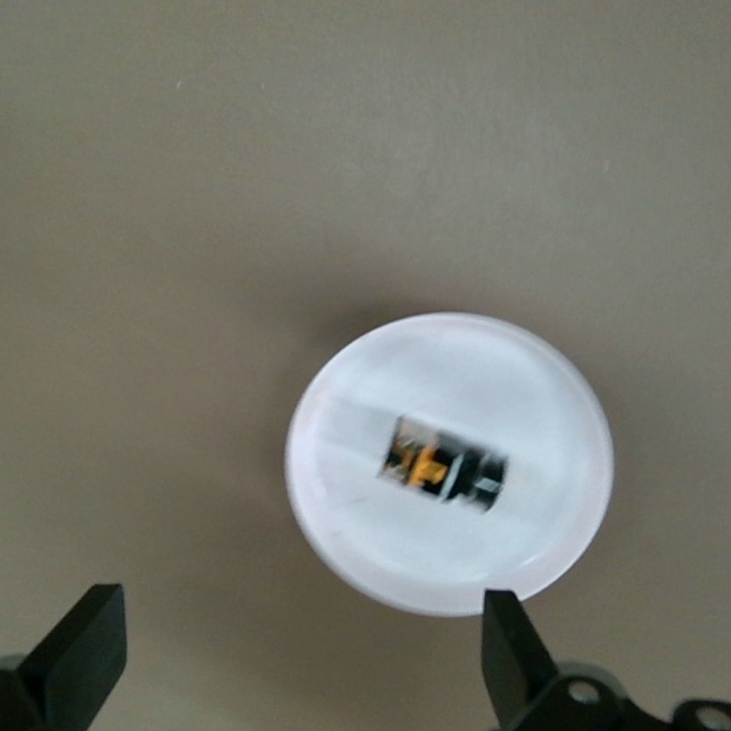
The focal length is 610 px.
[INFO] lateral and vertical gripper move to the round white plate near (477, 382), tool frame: 9 centimeters to the right, 4 centimeters up
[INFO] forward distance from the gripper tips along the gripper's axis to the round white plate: 19 centimeters
